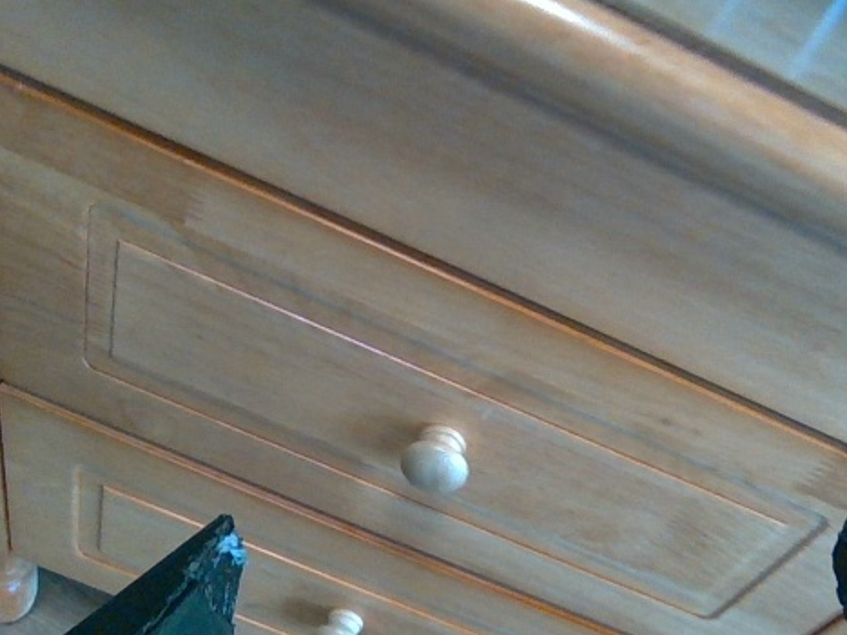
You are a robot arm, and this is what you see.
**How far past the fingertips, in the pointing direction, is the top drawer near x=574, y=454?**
145 mm

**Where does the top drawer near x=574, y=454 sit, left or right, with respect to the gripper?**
right

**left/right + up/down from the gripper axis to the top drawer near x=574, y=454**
32 mm right / 94 mm down

